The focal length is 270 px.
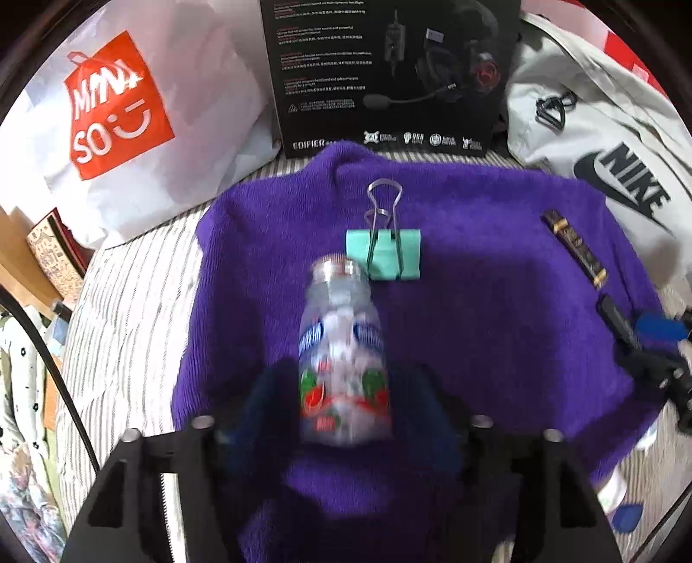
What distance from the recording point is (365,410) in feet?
0.284

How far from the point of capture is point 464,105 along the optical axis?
6.89 inches

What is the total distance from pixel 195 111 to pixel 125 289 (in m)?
0.147

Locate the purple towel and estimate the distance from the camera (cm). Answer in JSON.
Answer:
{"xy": [476, 325], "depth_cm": 13.3}

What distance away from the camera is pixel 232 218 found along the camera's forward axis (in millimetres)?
145

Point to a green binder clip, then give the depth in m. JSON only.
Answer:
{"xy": [385, 253], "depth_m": 0.142}

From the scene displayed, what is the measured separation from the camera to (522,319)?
133mm

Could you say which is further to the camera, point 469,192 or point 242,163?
point 242,163

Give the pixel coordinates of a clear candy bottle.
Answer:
(342, 360)

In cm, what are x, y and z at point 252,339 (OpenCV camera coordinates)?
(-4.5, 2.0, 12.8)

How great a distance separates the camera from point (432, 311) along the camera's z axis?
138mm

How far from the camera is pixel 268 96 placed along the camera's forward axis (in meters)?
0.171

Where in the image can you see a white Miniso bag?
(117, 108)

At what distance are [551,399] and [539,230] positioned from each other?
13.4 centimetres

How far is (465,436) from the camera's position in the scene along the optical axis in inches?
2.54

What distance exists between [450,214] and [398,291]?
0.077 m

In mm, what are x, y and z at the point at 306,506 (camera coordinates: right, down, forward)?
(-16, 93, 94)

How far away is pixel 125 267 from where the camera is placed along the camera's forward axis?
175 mm

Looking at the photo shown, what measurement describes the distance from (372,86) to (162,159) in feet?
0.551

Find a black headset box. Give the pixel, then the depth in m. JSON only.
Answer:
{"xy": [389, 74], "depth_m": 0.153}

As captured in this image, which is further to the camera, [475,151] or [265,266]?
[475,151]
